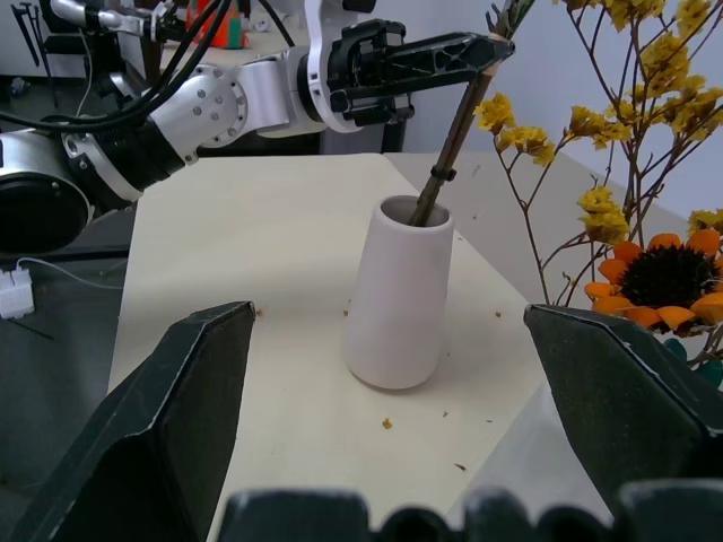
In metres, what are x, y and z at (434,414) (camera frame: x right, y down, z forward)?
(0.061, 0.111, 0.342)

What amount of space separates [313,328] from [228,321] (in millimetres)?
325

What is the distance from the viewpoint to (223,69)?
0.305 meters

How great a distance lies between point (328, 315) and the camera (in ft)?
1.391

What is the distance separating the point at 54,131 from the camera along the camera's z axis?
0.287m

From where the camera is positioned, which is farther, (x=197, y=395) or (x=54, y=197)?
(x=54, y=197)

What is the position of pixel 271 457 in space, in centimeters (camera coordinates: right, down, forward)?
(-5.6, 12.5, 29.6)

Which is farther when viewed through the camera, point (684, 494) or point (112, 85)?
point (112, 85)

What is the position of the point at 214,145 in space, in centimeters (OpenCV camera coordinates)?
(-10.4, -9.2, 32.5)

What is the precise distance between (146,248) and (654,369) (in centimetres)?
50.7

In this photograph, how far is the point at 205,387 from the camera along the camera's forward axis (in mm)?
71

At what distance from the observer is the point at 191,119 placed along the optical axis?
0.993ft

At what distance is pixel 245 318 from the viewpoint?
3.78 inches

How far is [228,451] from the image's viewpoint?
0.083 meters

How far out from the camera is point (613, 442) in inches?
2.84

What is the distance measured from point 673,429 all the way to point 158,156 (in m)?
0.322

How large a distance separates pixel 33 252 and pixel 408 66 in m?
0.269

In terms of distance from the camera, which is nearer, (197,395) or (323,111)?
(197,395)

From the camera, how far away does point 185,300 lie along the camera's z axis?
42.5 centimetres

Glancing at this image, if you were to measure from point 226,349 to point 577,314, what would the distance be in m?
0.068

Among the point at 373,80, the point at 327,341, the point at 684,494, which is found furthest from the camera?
the point at 327,341

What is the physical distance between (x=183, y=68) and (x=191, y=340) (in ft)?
0.883

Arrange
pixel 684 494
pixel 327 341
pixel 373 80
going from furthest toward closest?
pixel 327 341 > pixel 373 80 > pixel 684 494
